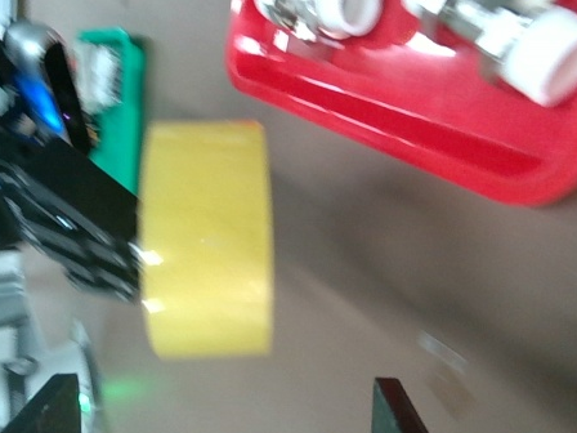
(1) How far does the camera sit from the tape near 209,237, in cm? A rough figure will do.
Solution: Roughly 20 cm
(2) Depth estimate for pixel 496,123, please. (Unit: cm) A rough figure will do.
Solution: Roughly 29 cm
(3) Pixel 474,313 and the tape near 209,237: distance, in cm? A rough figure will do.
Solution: Roughly 19 cm
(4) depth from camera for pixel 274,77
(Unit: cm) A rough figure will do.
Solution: Roughly 44 cm
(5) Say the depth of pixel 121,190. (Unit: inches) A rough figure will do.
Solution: Roughly 11 in
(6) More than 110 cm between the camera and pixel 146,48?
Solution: No
